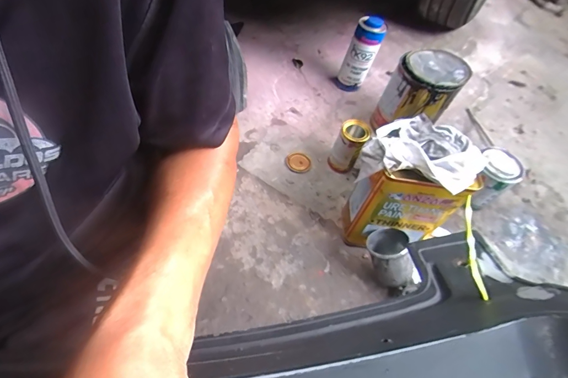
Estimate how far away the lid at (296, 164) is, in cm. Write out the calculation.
Edges: (285, 162), (311, 162)
Physical span ≈ 7.1 cm
Apparent span = 311 − 285 = 26 px
Focal length ≈ 330 px
Distance = focal length × physical span ÷ apparent span = 330 × 7.1 ÷ 26 = 90.1 cm
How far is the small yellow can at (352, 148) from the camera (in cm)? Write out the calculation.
Edges: (362, 120), (333, 169)
Physical span ≈ 14.5 cm
Apparent span = √((362 − 333)² + (169 − 120)²) = 57 px
Distance = focal length × physical span ÷ apparent span = 330 × 14.5 ÷ 57 = 83.9 cm
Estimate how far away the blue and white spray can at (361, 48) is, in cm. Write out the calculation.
Edges: (376, 16), (347, 90)
Physical span ≈ 24.3 cm
Apparent span = √((376 − 347)² + (90 − 16)²) = 79 px
Distance = focal length × physical span ÷ apparent span = 330 × 24.3 ÷ 79 = 101.5 cm
